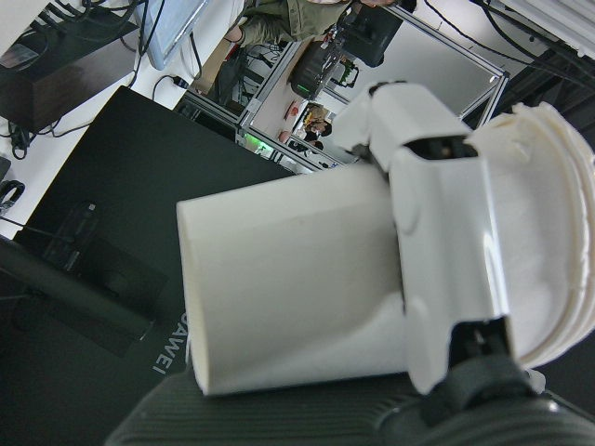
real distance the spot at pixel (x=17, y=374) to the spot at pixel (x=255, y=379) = 61.7 cm.
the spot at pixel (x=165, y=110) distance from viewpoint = 61.7 cm.
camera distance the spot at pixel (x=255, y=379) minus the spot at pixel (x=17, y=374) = -47.2 cm.
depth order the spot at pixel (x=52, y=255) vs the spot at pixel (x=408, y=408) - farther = The spot at pixel (x=52, y=255).
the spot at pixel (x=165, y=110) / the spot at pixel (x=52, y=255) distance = 25.3 cm.
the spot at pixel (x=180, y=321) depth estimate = 56.5 cm.
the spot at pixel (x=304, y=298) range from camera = 9.2 cm.
